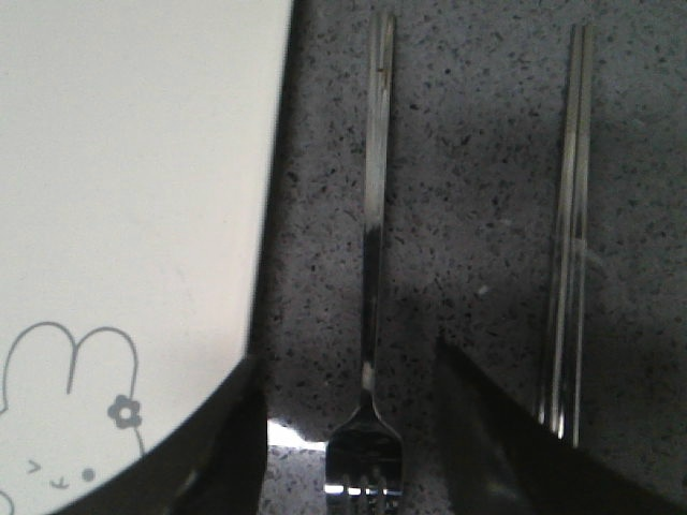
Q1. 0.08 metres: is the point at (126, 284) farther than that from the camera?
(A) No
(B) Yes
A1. B

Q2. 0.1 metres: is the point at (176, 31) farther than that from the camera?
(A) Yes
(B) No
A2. A

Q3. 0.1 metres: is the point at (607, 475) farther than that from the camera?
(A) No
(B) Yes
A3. A

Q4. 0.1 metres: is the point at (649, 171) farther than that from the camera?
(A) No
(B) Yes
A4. B

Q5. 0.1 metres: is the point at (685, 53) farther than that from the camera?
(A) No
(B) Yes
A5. B

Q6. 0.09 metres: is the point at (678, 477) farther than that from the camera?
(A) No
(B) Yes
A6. B

